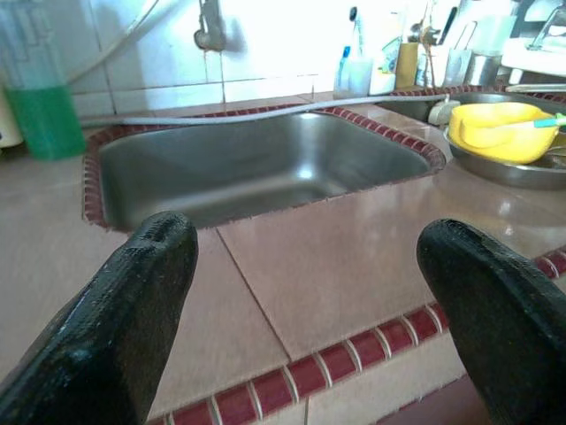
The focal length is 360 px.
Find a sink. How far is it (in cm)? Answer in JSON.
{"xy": [256, 164], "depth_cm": 66.9}
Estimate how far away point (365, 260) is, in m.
0.27
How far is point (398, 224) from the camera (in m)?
0.31
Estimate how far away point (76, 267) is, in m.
0.26
